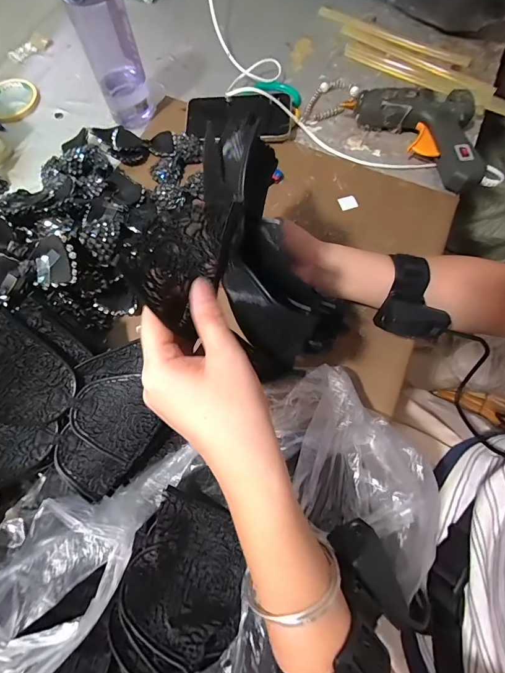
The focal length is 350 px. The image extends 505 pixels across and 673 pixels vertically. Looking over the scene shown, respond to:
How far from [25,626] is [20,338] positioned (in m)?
0.227

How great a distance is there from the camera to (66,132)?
0.516 m

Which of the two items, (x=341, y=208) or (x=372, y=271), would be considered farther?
(x=341, y=208)

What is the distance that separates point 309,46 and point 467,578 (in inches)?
29.62

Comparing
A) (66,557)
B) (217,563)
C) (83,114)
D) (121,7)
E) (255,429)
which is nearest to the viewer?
(255,429)

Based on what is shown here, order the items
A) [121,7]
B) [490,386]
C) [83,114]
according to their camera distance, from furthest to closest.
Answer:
[490,386], [83,114], [121,7]

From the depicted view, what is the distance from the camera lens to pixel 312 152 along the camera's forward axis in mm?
502

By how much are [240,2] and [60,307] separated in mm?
656

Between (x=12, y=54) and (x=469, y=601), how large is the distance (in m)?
0.997

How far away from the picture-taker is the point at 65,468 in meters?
0.336

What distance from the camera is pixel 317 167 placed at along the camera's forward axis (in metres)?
0.492

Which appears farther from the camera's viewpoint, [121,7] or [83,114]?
[83,114]

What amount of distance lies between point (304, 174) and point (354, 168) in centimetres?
7.0

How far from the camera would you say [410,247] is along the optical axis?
1.486ft

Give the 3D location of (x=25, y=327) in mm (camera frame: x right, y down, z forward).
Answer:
(-220, -10, 322)

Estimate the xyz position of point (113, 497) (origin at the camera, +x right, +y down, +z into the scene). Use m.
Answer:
(-0.129, 0.146, 0.324)

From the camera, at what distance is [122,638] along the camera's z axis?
0.297 m

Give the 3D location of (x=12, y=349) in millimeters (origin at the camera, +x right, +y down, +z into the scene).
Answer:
(-229, 10, 319)

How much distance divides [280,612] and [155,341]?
17.4 centimetres

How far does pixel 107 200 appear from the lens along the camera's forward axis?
1.381ft

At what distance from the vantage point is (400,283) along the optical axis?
1.212ft

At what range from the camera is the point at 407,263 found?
1.211 ft
